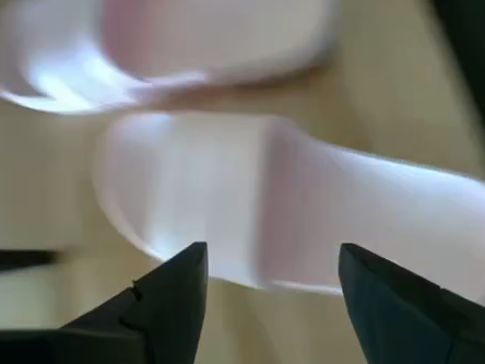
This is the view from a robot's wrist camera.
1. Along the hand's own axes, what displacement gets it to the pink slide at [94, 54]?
left: 12.2 centimeters, up: 6.5 centimeters, forward: 18.7 centimeters
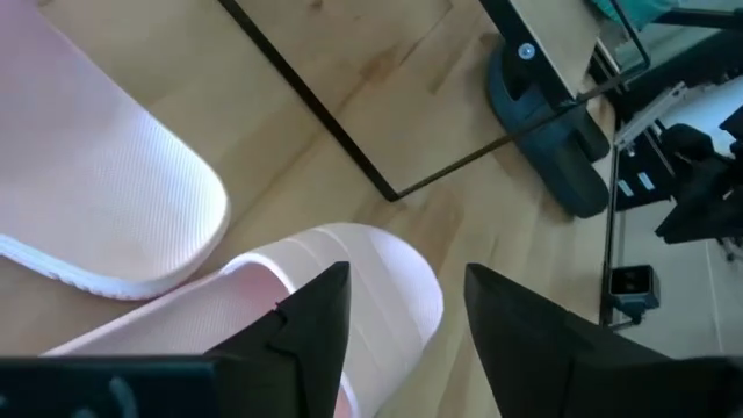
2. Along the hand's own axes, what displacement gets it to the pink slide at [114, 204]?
left: 12.5 centimeters, up: 0.3 centimeters, forward: 5.8 centimeters
